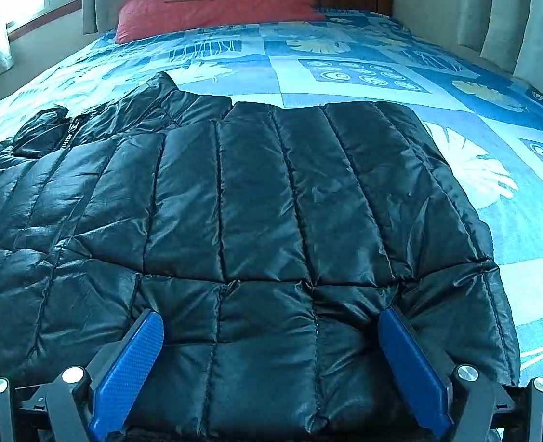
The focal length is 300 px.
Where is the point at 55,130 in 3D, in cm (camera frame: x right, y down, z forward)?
(-22.5, -9.8, 23.9)

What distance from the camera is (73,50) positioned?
1.250m

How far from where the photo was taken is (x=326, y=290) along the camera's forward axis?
109mm

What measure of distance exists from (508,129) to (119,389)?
0.434 metres

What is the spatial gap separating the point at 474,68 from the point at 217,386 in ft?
2.593

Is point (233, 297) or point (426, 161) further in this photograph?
point (426, 161)

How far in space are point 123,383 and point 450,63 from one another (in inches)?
30.52

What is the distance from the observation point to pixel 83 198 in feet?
0.489

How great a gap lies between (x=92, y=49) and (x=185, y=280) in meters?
1.290

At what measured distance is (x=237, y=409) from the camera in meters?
0.081

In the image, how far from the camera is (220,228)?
0.133 m

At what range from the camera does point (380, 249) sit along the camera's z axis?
0.391 ft

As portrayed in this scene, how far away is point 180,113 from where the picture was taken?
0.235 meters

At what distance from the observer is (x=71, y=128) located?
0.805ft

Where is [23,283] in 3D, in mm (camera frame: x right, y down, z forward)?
(-123, 30, 107)

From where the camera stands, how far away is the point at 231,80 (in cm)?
34.8

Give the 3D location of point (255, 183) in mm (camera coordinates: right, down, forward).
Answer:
(-8, -19, 151)

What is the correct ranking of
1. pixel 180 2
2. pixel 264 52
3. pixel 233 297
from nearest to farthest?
pixel 233 297 < pixel 264 52 < pixel 180 2

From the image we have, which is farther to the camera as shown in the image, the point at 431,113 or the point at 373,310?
the point at 431,113

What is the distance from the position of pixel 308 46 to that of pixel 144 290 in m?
0.576

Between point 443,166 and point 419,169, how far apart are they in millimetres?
22

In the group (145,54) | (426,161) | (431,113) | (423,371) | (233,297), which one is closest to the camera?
(423,371)

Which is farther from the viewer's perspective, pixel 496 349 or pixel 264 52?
pixel 264 52
